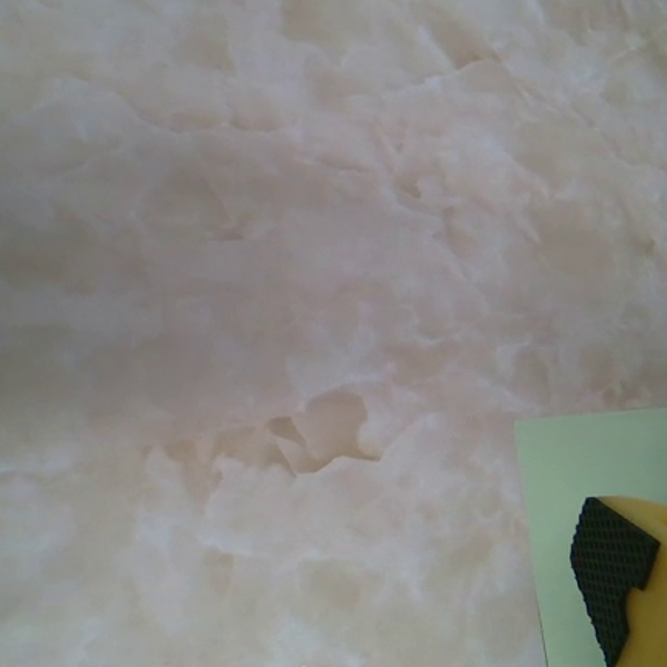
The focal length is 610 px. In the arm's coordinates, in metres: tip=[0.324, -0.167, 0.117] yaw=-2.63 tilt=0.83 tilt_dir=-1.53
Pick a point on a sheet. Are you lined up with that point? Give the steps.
Sheet: pixel (652, 459)
Where the gripper would land if it went straight down: (122, 494)
Offset right in the image ~ 0.248 m
Offset up in the image ~ 0.012 m
Image right, in the arm's axes = (cos(yaw), sin(yaw)) = (cos(-2.63), sin(-2.63)) = (-0.872, -0.490)
Image up, in the arm's axes = (-sin(yaw), cos(yaw)) = (0.490, -0.872)
Move = offset right * image right + offset up * image up = 0.248 * (-0.872, -0.490) + 0.012 * (0.490, -0.872) = (-0.210, -0.132) m
Goal = tip + move = (0.324, -0.167) + (-0.210, -0.132) = (0.114, -0.299) m
Distance to move = sqrt((-0.210)**2 + (-0.132)**2) = 0.248 m
Lined up (within 0.02 m)? 0.248 >= 0.02, so no
